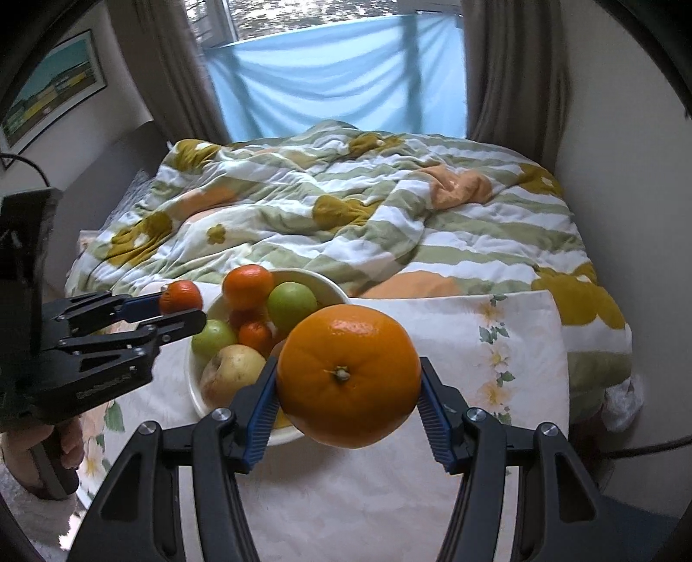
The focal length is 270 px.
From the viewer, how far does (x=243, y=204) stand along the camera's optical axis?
0.75m

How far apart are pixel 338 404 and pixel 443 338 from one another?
0.21 metres

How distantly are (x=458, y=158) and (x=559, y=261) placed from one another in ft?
1.74

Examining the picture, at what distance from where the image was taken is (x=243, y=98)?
43.67 inches

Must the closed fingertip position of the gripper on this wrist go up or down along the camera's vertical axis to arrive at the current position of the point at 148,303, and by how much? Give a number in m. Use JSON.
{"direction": "up", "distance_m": 0.030}

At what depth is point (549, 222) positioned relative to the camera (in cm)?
55.5

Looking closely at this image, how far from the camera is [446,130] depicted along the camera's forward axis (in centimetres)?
110.8

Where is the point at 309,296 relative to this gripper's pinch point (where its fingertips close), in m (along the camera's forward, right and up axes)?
(0.141, -0.039, 0.035)

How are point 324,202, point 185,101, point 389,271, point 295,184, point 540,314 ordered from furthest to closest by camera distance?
1. point 185,101
2. point 295,184
3. point 324,202
4. point 389,271
5. point 540,314

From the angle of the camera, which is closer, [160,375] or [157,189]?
[160,375]

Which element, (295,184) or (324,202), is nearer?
(324,202)

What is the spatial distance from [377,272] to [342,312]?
43.7 cm

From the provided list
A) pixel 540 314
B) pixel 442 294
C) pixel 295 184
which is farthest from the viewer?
pixel 295 184

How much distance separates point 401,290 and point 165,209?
893 millimetres

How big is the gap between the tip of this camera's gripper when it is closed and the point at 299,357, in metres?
0.05

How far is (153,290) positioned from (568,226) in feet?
3.27

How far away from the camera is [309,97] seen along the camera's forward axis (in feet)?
3.59

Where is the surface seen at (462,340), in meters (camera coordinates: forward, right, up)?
(0.261, 0.122, -0.048)

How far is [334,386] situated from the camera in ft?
0.27

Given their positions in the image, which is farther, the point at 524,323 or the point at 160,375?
the point at 160,375

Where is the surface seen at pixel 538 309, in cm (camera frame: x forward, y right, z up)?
(25.2, 22.4, -1.6)

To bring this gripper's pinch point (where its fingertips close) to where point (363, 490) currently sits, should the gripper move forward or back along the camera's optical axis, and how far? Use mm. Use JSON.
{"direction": "forward", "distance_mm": 61}

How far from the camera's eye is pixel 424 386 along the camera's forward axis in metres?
0.09

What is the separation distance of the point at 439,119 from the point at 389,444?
1399 millimetres

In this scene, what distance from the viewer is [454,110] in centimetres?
100.9

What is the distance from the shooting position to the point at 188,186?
0.86m

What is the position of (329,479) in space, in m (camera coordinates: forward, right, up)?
(0.200, -0.016, -0.168)
